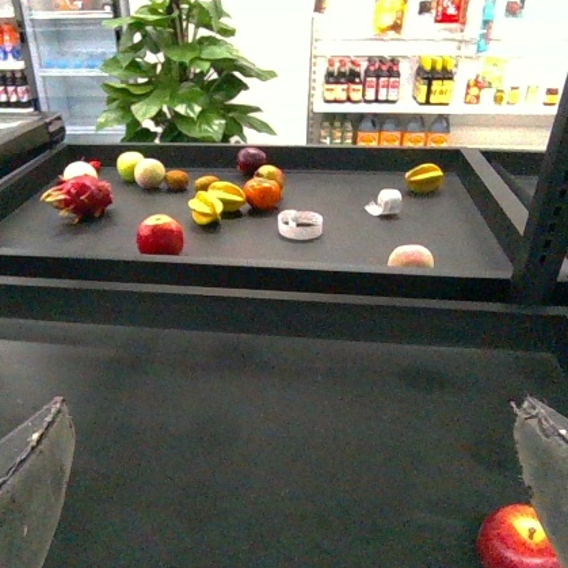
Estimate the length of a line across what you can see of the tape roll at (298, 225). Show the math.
True size ≈ 9.3 cm
Opposite edges: (278, 225), (321, 225)
Apparent size = 321 - 278 = 43 px
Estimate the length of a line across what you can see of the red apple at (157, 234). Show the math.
True size ≈ 8.9 cm
Opposite edges: (137, 234), (183, 234)
Apparent size = 183 - 137 = 46 px
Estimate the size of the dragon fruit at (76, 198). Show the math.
True size ≈ 14.5 cm
Opposite edges: (47, 202), (111, 195)
Apparent size = √((111 - 47)² + (202 - 195)²) = 64 px
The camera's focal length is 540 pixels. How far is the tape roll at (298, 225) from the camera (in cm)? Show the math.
Depth = focal length · true size / apparent size = 540 · 9.3 / 43 = 116.8 cm
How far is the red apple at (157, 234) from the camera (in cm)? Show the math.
Depth = focal length · true size / apparent size = 540 · 8.9 / 46 = 104.5 cm
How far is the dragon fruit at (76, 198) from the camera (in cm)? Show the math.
Depth = focal length · true size / apparent size = 540 · 14.5 / 64 = 122.3 cm
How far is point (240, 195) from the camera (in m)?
1.256
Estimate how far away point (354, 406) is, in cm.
70.8
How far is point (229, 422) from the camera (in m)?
0.689
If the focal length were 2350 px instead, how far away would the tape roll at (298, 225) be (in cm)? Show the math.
Depth = focal length · true size / apparent size = 2350 · 9.3 / 43 = 508.3 cm
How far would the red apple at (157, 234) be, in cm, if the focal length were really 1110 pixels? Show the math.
Depth = focal length · true size / apparent size = 1110 · 8.9 / 46 = 214.8 cm
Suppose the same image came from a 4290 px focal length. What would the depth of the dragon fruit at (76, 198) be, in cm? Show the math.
Depth = focal length · true size / apparent size = 4290 · 14.5 / 64 = 972.0 cm
